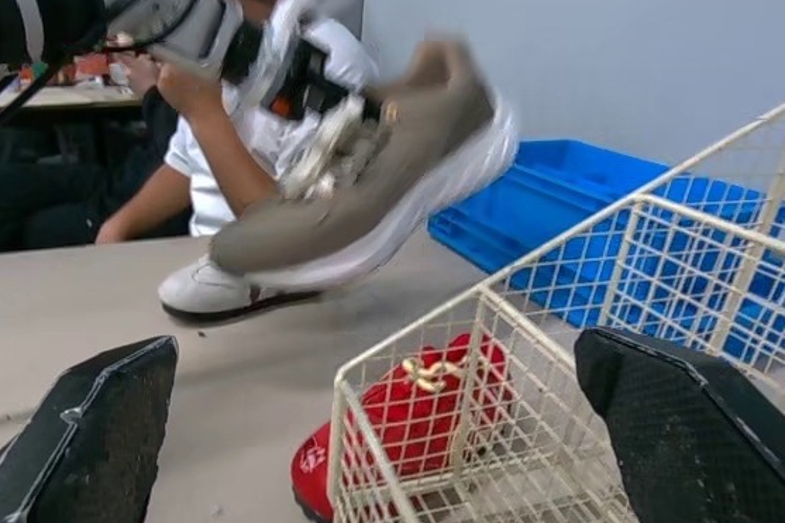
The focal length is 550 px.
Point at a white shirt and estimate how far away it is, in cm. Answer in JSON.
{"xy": [269, 137], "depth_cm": 83.7}
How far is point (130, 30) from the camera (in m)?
0.309
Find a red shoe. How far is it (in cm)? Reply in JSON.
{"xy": [408, 391], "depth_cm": 29.6}
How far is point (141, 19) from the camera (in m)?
0.307
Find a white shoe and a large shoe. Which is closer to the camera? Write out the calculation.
White shoe: at (200, 292), depth ≈ 47.6 cm
Large shoe: at (364, 186), depth ≈ 32.5 cm
Depths: 32.5 < 47.6
Closer: large shoe
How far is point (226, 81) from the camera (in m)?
0.375
